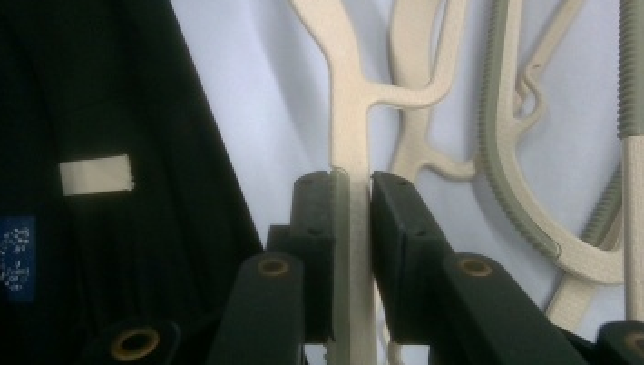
Distance between pixel column 262, row 266 and pixel column 191, row 66 please
Use centimetres. Reply in plain English.
The distance from pixel column 262, row 266 to pixel column 191, row 66 is 13.4 centimetres.

Find the distance between pixel column 136, row 131 and the camera. Use centimetres. Reply in plain English.
The z-distance from the camera to pixel column 136, row 131 is 24.7 centimetres.

I need to know which is nearer the camera, pixel column 160, row 338 or pixel column 387, row 275. Reply in plain English.
Between pixel column 160, row 338 and pixel column 387, row 275, the one more in the foreground is pixel column 160, row 338.

What's the distance between pixel column 156, row 271 and pixel column 136, row 131? Use centimetres. Reply in plain English.
The distance separating pixel column 156, row 271 and pixel column 136, row 131 is roughly 8.9 centimetres.

What distance separates pixel column 445, row 258 from the camera? Use centimetres. Reply in plain English.
From where the picture was taken, pixel column 445, row 258 is about 7.2 centimetres away.

Relative to pixel column 191, row 66, how far back does pixel column 156, row 271 sit? Use centimetres. Reply in plain English.
Relative to the camera, pixel column 156, row 271 is deeper than pixel column 191, row 66 by 6.9 centimetres.

Length of the straight line joining pixel column 387, row 275 and pixel column 445, row 258? Use centimetres. Reply in plain English.
The direct distance between pixel column 387, row 275 and pixel column 445, row 258 works out to 1.4 centimetres.

Find the distance between pixel column 262, row 266 and the camera. Use centimetres. Reply in plain English.
Pixel column 262, row 266 appears at a camera distance of 6.9 centimetres.

